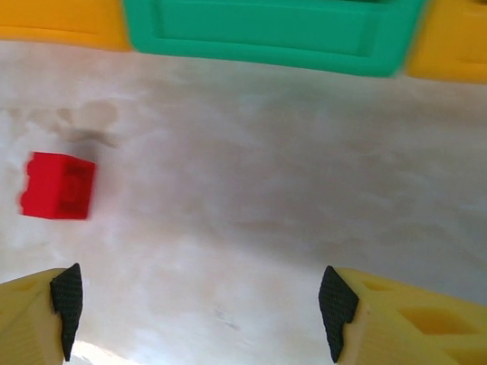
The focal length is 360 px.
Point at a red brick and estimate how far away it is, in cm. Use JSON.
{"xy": [59, 185], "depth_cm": 16.9}
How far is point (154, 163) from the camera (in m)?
0.192
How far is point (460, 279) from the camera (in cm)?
14.8
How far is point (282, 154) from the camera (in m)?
0.177
